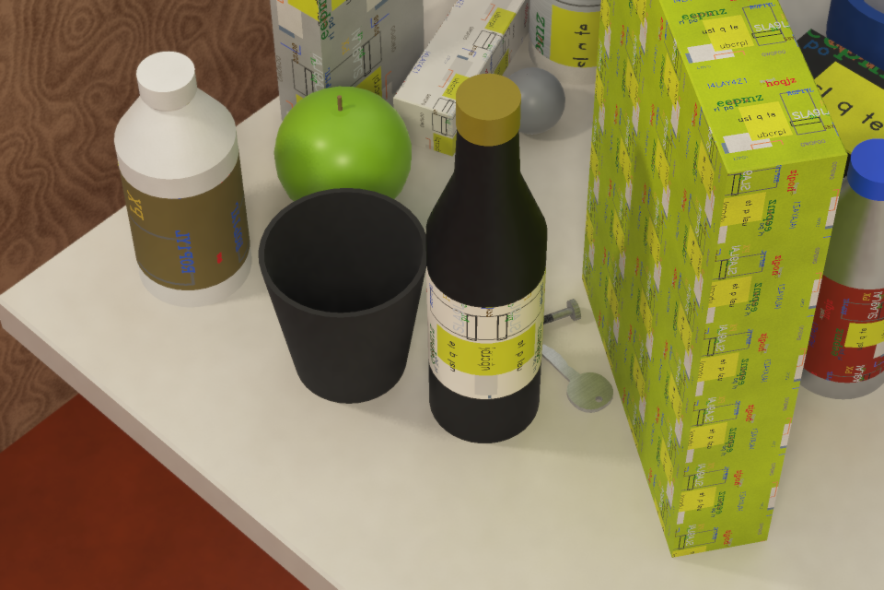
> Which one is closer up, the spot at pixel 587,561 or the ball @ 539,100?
spot at pixel 587,561
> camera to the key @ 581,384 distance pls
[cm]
112.2
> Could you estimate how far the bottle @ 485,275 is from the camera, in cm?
99.4
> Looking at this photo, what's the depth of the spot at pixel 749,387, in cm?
95.1
